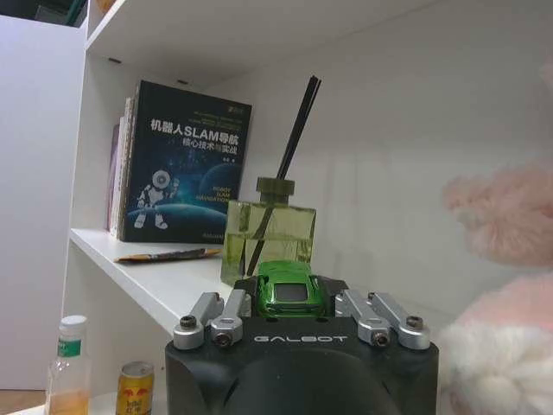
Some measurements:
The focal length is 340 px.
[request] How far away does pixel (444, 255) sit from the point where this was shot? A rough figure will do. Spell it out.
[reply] thirty-four centimetres
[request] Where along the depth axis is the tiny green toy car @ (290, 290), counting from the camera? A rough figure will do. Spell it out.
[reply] nineteen centimetres
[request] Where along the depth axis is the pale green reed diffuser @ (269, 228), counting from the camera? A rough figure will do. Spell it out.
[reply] thirty-five centimetres
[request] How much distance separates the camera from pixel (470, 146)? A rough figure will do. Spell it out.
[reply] thirty-three centimetres
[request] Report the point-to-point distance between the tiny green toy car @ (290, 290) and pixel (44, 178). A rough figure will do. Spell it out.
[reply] one hundred ninety-seven centimetres
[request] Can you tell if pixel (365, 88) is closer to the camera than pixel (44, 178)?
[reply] yes
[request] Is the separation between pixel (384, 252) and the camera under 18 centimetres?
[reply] no
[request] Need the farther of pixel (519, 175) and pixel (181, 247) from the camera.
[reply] pixel (181, 247)
